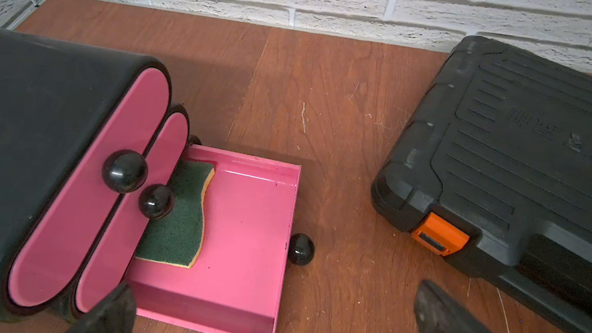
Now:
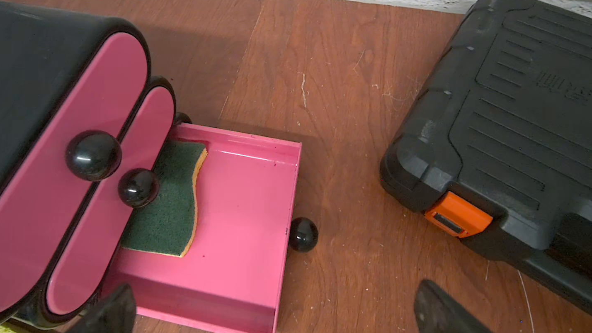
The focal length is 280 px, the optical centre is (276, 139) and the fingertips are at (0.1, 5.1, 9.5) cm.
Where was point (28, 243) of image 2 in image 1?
[68, 245]
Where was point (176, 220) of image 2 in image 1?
[185, 233]
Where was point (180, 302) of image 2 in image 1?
[186, 308]
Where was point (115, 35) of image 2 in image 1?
[147, 70]
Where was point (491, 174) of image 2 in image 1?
[468, 198]
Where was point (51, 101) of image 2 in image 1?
[95, 125]
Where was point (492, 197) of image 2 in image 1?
[468, 218]
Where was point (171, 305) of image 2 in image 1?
[178, 311]
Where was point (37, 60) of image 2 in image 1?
[83, 90]
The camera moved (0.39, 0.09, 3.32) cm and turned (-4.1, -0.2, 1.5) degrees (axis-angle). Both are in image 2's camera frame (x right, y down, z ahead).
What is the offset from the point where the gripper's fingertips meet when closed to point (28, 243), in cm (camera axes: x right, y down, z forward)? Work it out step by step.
Match in image 1: (68, 245)
Lens distortion: small
Without the rotation = (68, 245) rotated by (4.1, 0.2, -1.5) degrees = (77, 228)
Disparity in x = 77 - 28 = 49 px
Pixels from centre = 77 - 276 = -199 px
Depth = (focal length · move right - pixels from centre · move ahead) / disparity = (280 · 0.39 - (-199) · 3.32) / 49 = (109.2 - (-660.68)) / 49 = 769.88 / 49 = 15.7 cm
Right of the camera ≈ -13.9 cm
Down from the camera ≈ 5.5 cm
Offset = (right, down, depth) - fingertips = (-13.9, 5.5, 15.7) - (0.1, 5.1, 9.5) = (-14.0, 0.4, 6.2) cm
Between the fingers? no
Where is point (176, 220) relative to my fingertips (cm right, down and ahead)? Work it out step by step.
Match in image 1: (185, 233)
Lens distortion: small
Without the rotation = (185, 233) rotated by (4.1, 0.2, -1.5) degrees = (190, 213)
Disparity in x = 190 - 176 = 14 px
Pixels from centre = 190 - 276 = -86 px
Depth = (focal length · move right - pixels from centre · move ahead) / disparity = (280 · 0.39 - (-86) · 3.32) / 14 = (109.2 - (-285.52)) / 14 = 394.72 / 14 = 28.2 cm
Right of the camera ≈ -10.0 cm
Down from the camera ≈ 7.7 cm
Offset = (right, down, depth) - fingertips = (-10.0, 7.7, 28.2) - (0.1, 5.1, 9.5) = (-10.1, 2.6, 18.7) cm
Between the fingers? no
